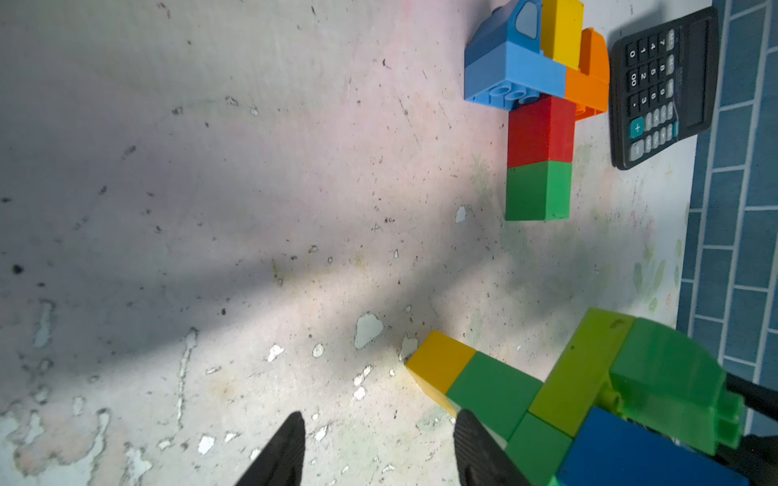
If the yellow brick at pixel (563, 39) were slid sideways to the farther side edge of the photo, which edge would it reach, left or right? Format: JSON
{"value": "left"}
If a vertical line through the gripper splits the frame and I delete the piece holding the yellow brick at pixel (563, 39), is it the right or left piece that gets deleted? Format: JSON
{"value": "right"}
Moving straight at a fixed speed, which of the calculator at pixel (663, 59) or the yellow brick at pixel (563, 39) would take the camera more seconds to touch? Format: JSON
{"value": "the calculator"}
